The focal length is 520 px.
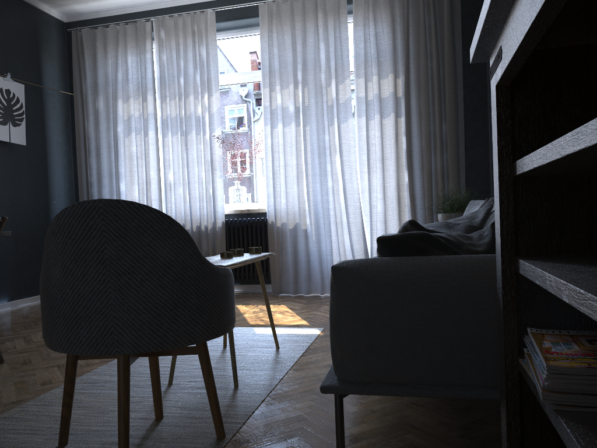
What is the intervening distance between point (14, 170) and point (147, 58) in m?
1.68

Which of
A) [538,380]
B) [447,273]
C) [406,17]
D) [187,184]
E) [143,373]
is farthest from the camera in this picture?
[187,184]

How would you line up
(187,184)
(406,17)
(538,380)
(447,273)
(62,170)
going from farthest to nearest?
(62,170)
(187,184)
(406,17)
(447,273)
(538,380)

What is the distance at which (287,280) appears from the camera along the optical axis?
16.2 ft

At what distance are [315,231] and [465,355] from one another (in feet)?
11.1

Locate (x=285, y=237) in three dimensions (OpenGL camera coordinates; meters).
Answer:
(-0.12, -0.05, -4.93)

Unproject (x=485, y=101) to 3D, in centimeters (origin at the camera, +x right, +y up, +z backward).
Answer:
(168, 117, -463)

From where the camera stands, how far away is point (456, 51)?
4.51 meters

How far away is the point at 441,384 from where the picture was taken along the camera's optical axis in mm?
1487

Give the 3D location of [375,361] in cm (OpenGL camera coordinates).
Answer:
(22, -38, -151)

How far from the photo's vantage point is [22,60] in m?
4.97

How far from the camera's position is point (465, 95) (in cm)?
467

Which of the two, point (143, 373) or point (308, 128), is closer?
point (143, 373)

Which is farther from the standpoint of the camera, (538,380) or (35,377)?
(35,377)

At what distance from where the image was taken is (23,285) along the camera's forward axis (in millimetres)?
4891

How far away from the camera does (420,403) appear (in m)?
1.98

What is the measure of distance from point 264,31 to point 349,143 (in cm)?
136

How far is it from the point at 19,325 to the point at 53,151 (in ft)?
6.95

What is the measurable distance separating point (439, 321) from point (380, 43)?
3.73 meters

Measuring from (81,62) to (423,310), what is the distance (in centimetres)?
511

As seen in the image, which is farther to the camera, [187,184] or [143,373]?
[187,184]

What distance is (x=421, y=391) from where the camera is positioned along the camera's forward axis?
4.94 ft

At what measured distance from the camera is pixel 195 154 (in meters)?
5.12
